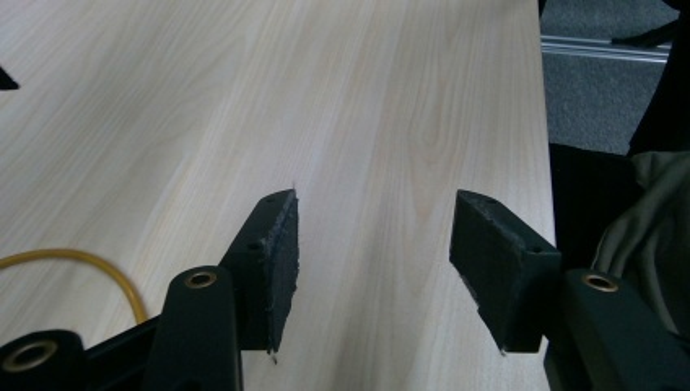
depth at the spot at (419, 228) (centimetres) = 19.6
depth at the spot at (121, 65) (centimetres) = 29.1
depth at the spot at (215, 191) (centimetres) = 22.0
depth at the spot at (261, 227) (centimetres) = 8.3
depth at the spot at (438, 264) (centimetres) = 18.5
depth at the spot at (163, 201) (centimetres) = 21.9
